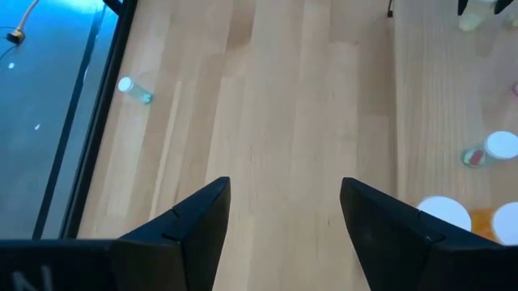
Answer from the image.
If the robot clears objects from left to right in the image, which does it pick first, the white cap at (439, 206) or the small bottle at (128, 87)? The small bottle
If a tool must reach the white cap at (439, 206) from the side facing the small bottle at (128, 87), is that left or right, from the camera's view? Left
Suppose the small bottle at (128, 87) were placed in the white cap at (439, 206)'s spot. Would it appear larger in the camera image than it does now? Yes
